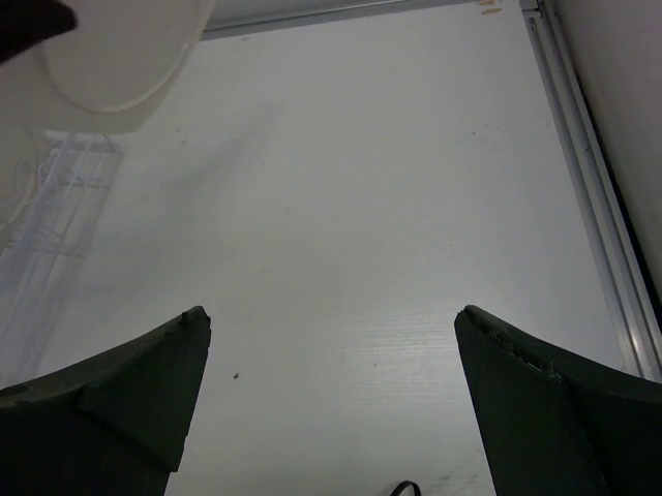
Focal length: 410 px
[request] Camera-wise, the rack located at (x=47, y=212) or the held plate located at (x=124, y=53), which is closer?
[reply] The held plate is closer to the camera.
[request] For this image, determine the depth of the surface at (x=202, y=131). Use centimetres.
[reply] Depth: 61.2 cm.
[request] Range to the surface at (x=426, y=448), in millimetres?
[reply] Approximately 423 mm.
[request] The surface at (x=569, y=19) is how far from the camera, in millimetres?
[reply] I'd estimate 596 mm.
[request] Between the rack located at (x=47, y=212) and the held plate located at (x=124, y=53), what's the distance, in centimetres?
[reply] It's about 38.5 cm.
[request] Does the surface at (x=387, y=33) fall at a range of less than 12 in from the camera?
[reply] nope
